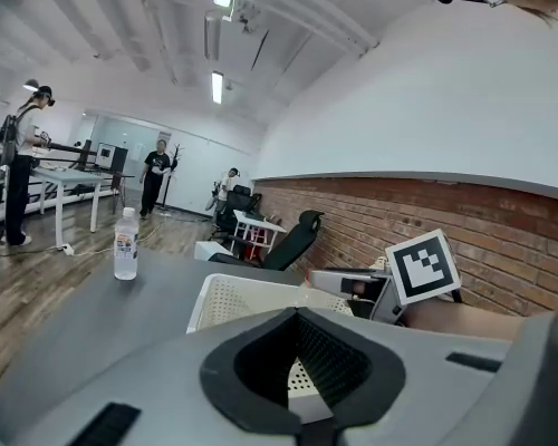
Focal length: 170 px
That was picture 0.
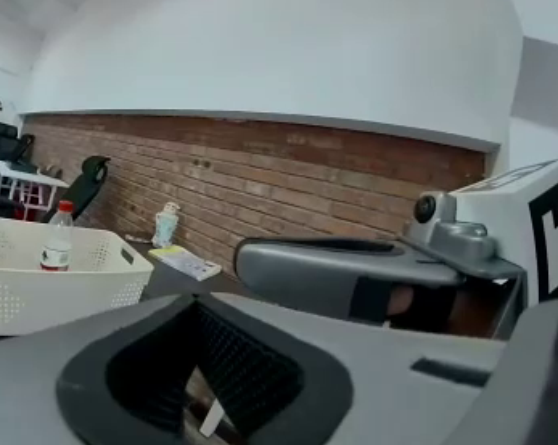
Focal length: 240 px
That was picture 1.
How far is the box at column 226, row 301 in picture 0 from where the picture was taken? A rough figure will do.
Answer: Somewhere near 0.4 m.
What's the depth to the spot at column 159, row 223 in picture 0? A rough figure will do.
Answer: The spot at column 159, row 223 in picture 0 sits about 3.1 m away.
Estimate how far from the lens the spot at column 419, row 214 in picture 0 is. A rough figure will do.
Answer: Estimated at 0.7 m.
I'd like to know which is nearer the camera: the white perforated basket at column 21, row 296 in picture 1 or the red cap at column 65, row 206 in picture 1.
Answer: Looks like the white perforated basket.
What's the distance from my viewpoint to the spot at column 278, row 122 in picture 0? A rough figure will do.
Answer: 3.6 m from the camera.
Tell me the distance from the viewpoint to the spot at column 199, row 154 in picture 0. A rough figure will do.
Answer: 4.3 m.
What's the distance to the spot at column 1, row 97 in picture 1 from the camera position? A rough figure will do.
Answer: Maybe 2.0 m.
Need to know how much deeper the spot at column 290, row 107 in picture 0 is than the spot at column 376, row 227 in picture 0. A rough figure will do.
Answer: Something like 2.0 m.
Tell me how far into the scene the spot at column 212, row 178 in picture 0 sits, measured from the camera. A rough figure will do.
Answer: 4.5 m from the camera.
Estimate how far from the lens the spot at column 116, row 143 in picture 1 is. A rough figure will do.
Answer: Somewhere near 1.4 m.
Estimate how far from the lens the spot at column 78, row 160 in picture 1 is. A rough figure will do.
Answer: About 1.6 m from the camera.
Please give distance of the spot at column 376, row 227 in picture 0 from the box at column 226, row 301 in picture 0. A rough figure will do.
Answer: Roughly 0.9 m.
